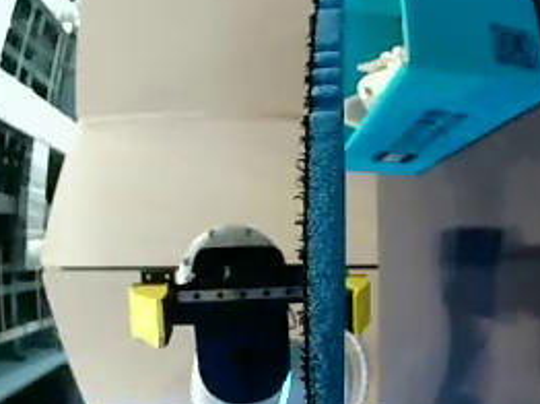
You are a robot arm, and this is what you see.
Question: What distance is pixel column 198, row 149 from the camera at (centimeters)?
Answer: It's roughly 182.3 centimeters from the lens.

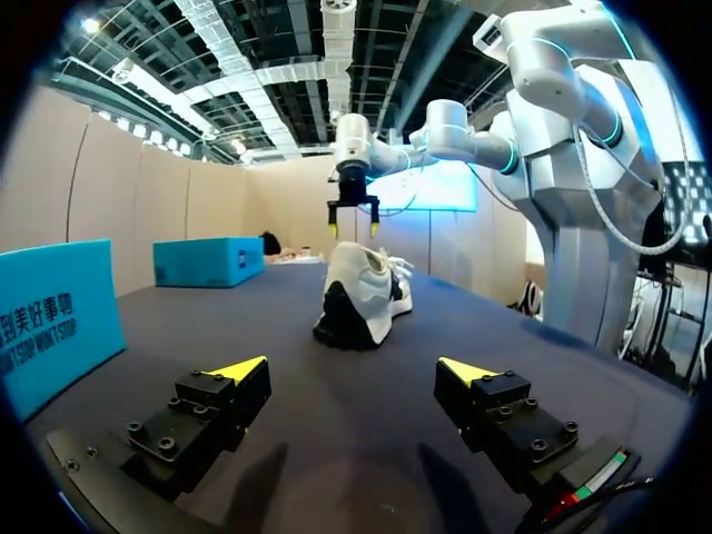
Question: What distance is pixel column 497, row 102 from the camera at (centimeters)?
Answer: It's roughly 342.7 centimeters from the lens.

